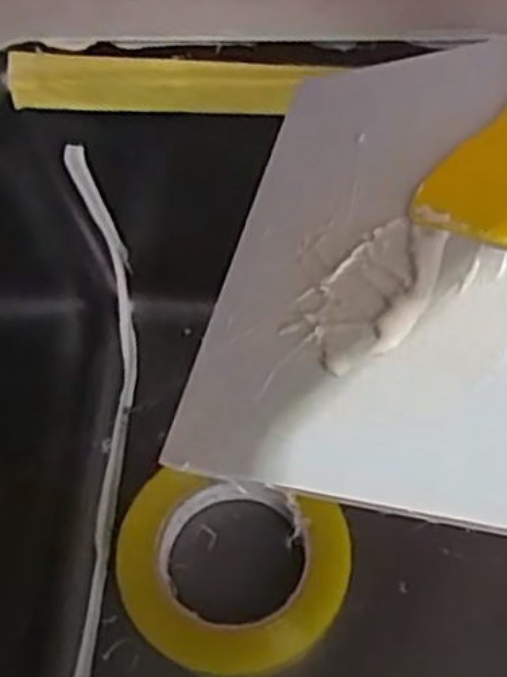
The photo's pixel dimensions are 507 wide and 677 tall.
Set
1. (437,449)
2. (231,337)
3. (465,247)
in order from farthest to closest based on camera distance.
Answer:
(231,337) > (465,247) > (437,449)

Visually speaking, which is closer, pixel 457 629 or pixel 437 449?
pixel 437 449

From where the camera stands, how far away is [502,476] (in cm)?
20.5

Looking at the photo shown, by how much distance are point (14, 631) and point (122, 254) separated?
214 mm

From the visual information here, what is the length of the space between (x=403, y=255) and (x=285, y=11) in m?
0.193

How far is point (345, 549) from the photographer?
0.459 metres

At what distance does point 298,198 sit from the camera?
0.977 feet

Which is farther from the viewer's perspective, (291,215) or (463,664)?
(463,664)

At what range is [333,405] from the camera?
24.8 cm

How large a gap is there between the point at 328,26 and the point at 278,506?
0.838 ft

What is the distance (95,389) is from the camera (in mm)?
528

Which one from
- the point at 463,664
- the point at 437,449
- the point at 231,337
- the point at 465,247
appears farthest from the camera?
the point at 463,664

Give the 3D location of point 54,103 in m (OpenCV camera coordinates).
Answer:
(-0.093, -0.111, 0.414)

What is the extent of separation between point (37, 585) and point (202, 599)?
89mm

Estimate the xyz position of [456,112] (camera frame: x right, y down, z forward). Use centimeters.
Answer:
(6.3, -7.0, 26.5)

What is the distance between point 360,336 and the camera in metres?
0.252

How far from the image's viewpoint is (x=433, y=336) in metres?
0.235

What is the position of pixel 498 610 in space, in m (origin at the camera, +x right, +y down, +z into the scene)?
(0.132, 0.147, 0.467)

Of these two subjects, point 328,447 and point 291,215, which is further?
point 291,215

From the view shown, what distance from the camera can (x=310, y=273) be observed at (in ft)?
0.909

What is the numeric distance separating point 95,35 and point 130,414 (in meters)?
0.226

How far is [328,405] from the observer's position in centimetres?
24.9

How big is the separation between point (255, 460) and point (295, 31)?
22.5 cm
